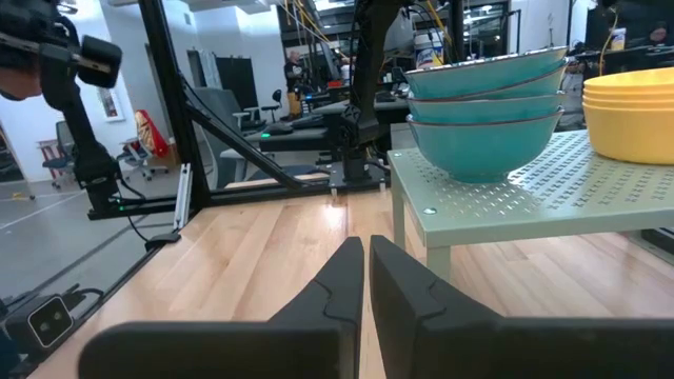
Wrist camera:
From the hand's current position, the yellow bowl at (630,132) is to the right.
For the fingertips to be even with the yellow bowl at (630,132), the arm must advance 17.3 cm.
